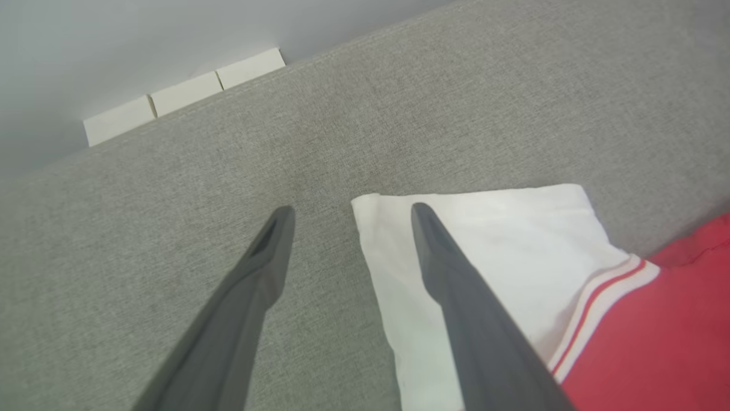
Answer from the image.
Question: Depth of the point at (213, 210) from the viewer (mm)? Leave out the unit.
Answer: 170

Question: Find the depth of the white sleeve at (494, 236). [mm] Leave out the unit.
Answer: 163

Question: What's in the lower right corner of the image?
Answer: It's the red part of a piece of fabric that looks like clothing.

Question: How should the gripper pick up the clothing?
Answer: Pinch a fold of fabric gently.

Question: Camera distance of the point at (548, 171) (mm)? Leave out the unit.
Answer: 175

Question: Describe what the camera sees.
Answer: A gripper's two dark fingers are over a grey woven surface, with a red and white garment at the right and three white rectangular pieces in a row near the top left.

